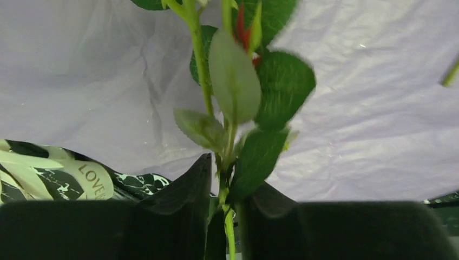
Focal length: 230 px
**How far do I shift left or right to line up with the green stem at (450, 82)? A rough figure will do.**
6in right

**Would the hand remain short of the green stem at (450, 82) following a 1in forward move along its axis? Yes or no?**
Yes

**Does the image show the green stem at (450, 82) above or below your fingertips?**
Above

